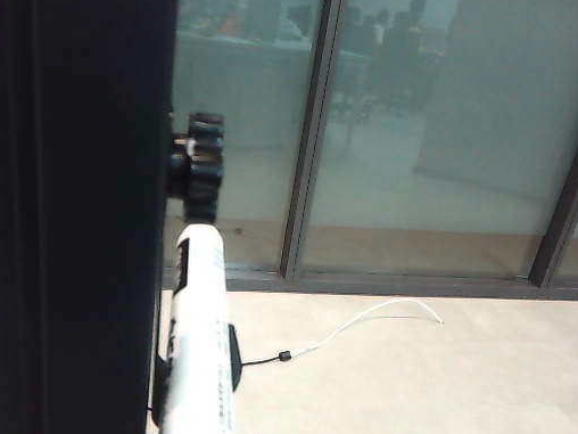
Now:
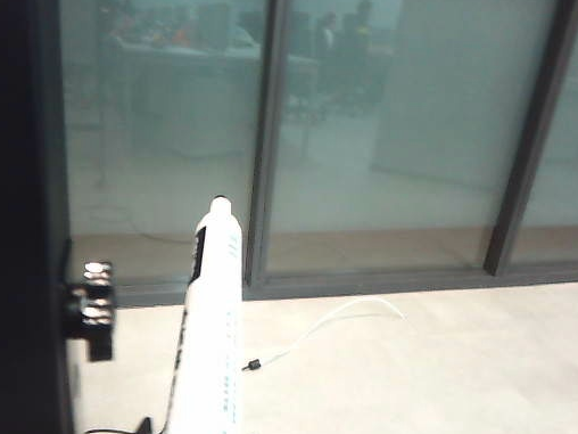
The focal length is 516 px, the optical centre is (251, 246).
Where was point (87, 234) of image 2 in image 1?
hidden
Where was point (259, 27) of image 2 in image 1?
[309, 21]
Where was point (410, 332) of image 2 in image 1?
[447, 339]
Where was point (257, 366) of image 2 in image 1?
[288, 357]
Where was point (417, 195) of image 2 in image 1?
[462, 199]
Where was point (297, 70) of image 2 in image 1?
[346, 64]
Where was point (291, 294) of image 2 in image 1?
[326, 293]
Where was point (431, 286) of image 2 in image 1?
[472, 294]
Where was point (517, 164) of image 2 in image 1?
[570, 173]
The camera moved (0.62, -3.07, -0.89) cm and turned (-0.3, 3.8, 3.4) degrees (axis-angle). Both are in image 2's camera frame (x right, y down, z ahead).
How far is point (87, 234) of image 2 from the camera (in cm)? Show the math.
In image 1: hidden, so can't triangulate
Depth by eye ≈ 169.6 cm
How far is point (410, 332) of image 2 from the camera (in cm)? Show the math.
In image 1: (447, 339)
Lens distortion: small
Without the rotation = (447, 339) rotated by (0.3, -3.8, -3.4) degrees = (414, 324)
Shift in y = 324 - 332 = -8 px, too small to triangulate
Depth by eye ≈ 185.1 cm
